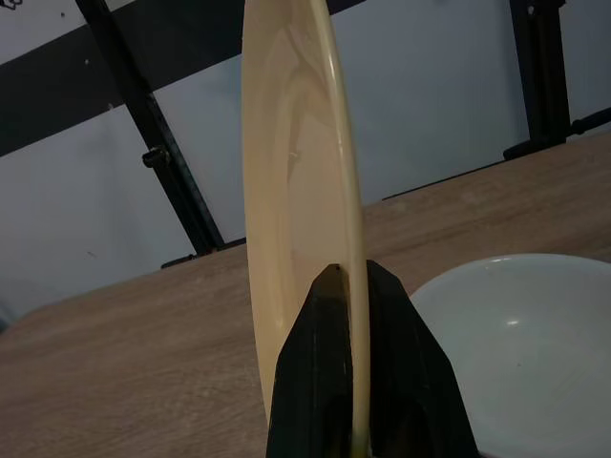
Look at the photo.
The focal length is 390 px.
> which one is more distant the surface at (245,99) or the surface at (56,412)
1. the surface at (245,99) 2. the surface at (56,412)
2.
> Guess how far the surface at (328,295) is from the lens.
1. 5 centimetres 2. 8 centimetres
2.
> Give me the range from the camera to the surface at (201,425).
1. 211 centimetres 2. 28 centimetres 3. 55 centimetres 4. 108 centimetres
2.
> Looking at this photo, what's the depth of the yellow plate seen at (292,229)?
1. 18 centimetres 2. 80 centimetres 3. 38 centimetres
1.
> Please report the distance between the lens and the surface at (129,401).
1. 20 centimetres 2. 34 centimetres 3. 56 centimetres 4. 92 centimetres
2.
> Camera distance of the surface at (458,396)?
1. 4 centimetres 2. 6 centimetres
2.
